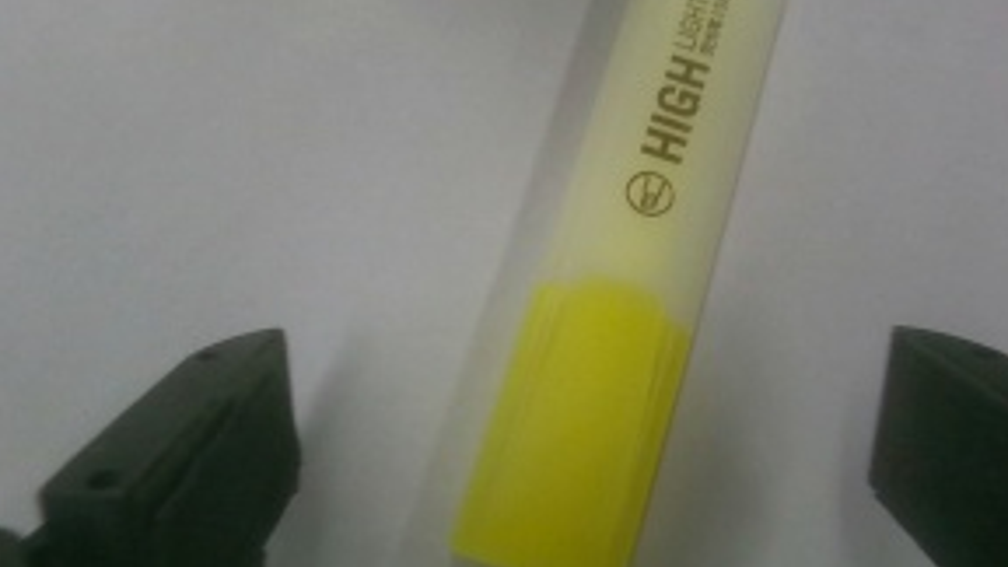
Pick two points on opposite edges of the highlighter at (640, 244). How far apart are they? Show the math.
Actual size ~ 2.5 cm
Edges: (557, 220), (712, 265)
Apparent size = sqrt((712 - 557)**2 + (265 - 220)**2) = 161 px
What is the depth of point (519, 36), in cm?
13.8
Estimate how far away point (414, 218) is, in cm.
12.6
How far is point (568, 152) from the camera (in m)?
0.13
